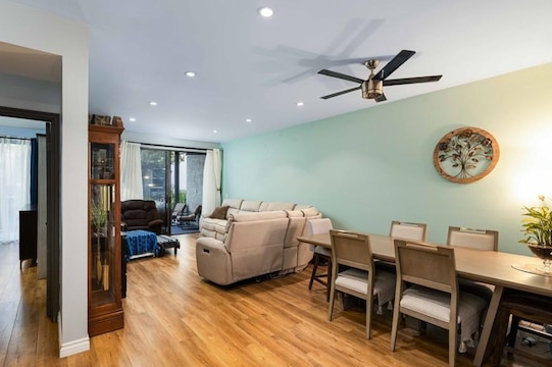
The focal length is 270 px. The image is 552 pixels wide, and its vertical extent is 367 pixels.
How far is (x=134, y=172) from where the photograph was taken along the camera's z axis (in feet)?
22.0

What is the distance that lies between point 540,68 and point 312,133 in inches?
129

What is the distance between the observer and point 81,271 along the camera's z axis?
83.4 inches

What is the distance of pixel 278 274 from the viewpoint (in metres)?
4.22

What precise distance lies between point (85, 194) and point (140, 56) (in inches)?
60.7

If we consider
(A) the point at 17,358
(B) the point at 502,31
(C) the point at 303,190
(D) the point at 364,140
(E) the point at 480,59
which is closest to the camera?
(A) the point at 17,358

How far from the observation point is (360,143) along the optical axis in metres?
4.72

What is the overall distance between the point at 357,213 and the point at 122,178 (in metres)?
5.59

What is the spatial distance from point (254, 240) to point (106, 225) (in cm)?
180

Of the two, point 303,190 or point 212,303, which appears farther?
point 303,190

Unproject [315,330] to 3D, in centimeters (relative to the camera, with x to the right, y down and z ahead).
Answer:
(38, 144, 262)

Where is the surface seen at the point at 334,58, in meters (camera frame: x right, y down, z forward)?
(0.60, -1.30, 2.87)

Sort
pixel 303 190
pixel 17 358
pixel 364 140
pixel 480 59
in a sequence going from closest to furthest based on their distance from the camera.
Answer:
pixel 17 358 → pixel 480 59 → pixel 364 140 → pixel 303 190

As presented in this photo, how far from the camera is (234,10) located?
6.81 feet

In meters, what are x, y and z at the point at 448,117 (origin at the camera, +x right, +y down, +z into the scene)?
(2.30, -0.88, 3.75)

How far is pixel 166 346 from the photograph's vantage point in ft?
7.37

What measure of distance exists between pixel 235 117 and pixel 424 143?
329cm

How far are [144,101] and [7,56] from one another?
7.19ft

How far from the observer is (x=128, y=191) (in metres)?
6.61

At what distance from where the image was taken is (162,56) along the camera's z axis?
9.09ft

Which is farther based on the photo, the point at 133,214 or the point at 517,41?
the point at 133,214

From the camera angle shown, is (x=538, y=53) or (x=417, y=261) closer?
(x=417, y=261)

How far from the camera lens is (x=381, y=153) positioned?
175 inches
